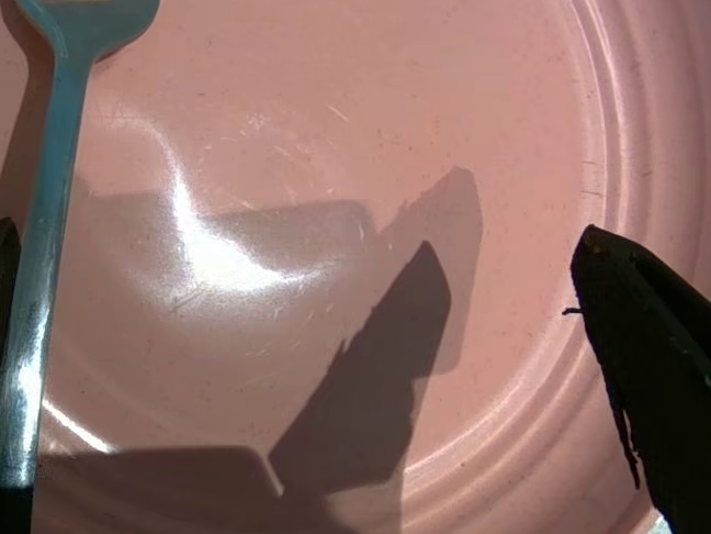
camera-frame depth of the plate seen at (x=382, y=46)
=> roughly 5.9 inches
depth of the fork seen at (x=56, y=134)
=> roughly 4.4 inches
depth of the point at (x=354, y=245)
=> roughly 5.7 inches
